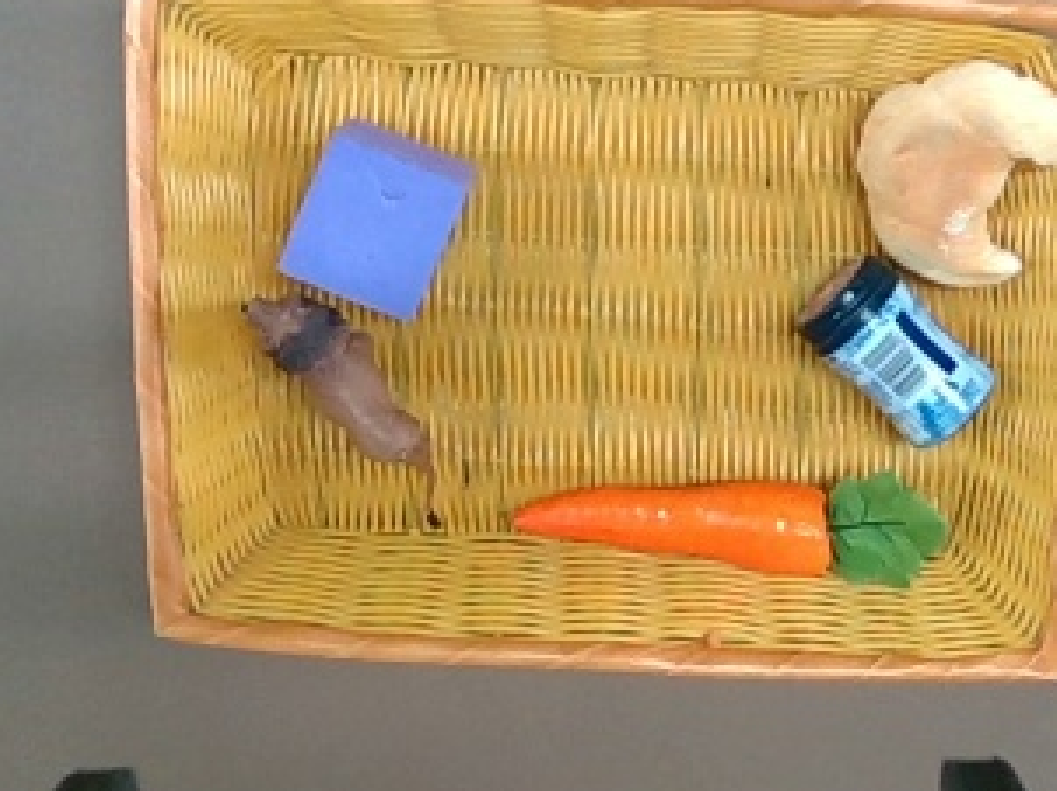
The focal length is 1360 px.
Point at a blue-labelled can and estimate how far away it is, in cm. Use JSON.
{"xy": [876, 334], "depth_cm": 56.9}
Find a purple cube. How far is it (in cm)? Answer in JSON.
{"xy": [386, 197], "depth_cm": 54.5}
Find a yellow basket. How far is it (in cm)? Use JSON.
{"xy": [656, 127], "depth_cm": 60.0}
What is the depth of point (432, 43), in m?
0.57
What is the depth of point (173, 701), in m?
0.64
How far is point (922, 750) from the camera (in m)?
0.64
